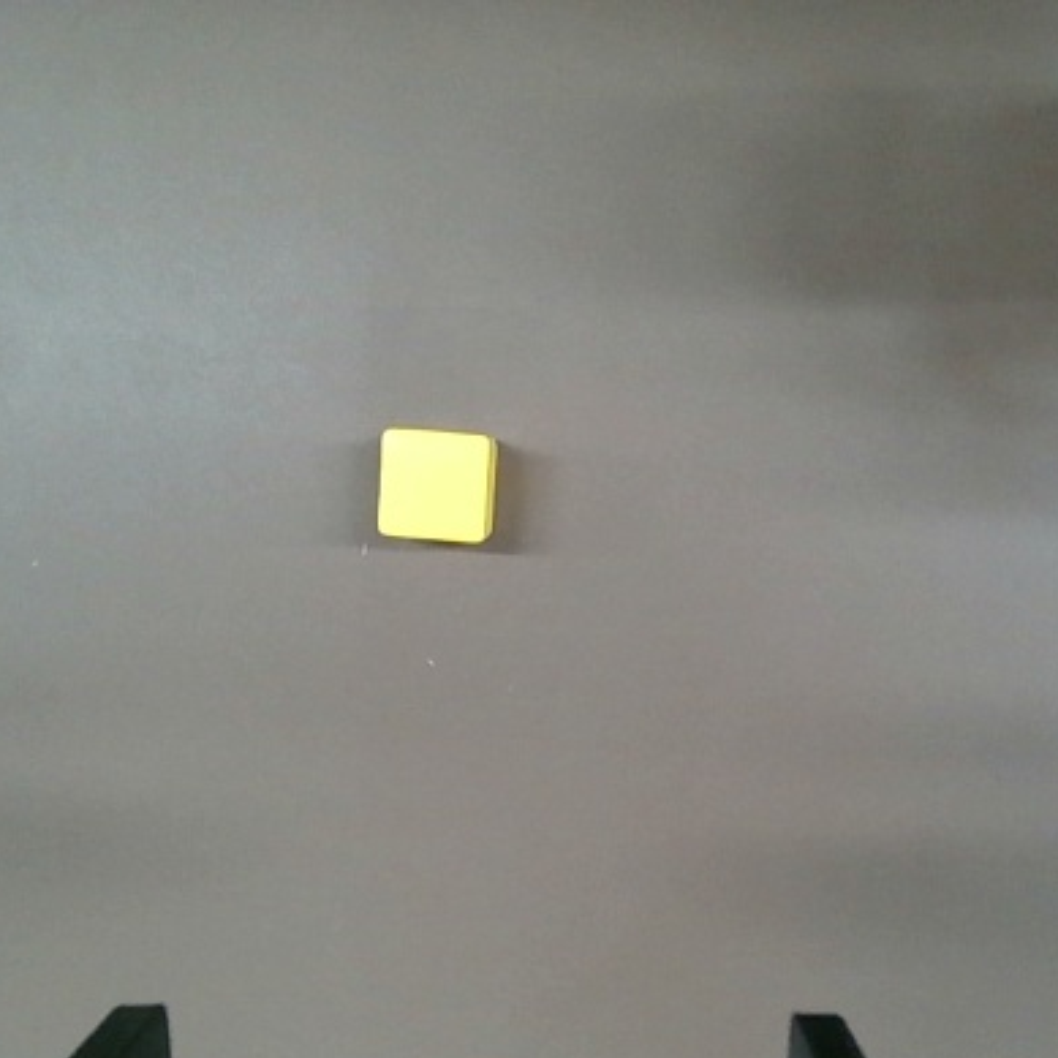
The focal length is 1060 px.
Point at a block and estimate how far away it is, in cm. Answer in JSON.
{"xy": [436, 482], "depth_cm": 48.2}
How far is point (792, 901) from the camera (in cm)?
56.8
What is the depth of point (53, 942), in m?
0.581
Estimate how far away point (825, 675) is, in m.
0.546
